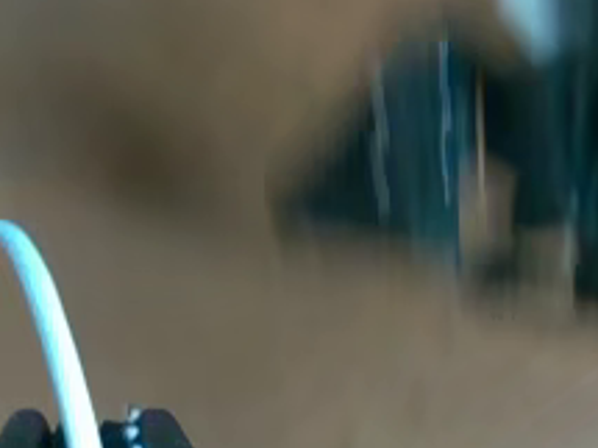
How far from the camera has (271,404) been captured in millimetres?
485

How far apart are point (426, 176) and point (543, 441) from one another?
34.8cm

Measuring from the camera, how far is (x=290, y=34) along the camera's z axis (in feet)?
2.171

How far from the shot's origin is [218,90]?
59.3 centimetres

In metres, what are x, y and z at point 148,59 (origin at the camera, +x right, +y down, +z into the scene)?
(-0.097, -0.106, 0.575)

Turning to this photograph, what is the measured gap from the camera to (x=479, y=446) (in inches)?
21.38

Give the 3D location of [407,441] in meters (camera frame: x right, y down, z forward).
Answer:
(0.053, 0.114, 0.519)

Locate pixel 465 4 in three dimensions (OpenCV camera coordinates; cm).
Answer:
(13.6, -18.8, 80.1)

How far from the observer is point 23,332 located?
431 mm

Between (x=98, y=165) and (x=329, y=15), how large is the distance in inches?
10.51

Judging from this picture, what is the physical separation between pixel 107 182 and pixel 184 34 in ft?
0.489

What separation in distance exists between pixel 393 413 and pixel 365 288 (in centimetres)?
7.7

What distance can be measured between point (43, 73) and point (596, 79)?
1.131 ft

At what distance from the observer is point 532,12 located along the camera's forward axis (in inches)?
11.82

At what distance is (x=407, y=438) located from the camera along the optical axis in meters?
0.518

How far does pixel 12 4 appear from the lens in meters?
0.538

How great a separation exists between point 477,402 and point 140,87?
26.9cm

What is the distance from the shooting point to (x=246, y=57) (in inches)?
24.59
